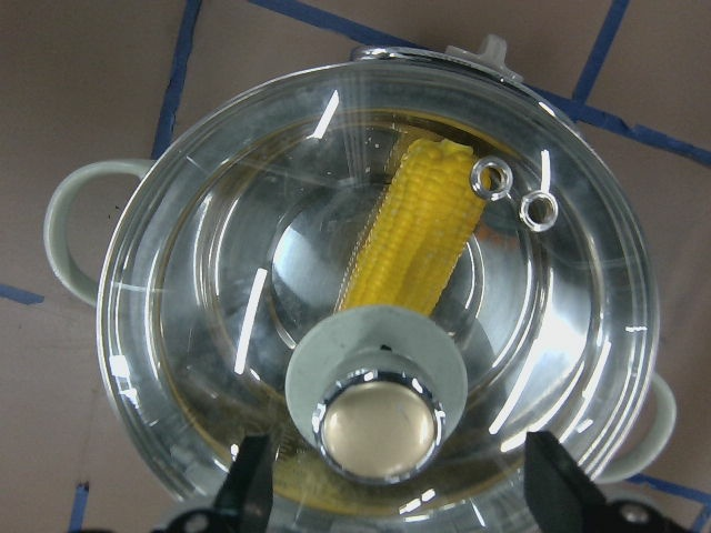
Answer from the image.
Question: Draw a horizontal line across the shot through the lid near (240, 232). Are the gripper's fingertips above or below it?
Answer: below

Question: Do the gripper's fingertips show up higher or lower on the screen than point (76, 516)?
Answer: higher

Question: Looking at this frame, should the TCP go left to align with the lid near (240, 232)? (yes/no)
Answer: yes

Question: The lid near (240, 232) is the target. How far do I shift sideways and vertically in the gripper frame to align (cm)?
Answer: left: 7.9 cm, then up: 6.2 cm

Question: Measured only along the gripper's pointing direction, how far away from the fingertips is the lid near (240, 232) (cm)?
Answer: 14.1 cm

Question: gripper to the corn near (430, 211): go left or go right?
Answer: right

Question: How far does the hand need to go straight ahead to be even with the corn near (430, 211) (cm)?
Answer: 9.7 cm

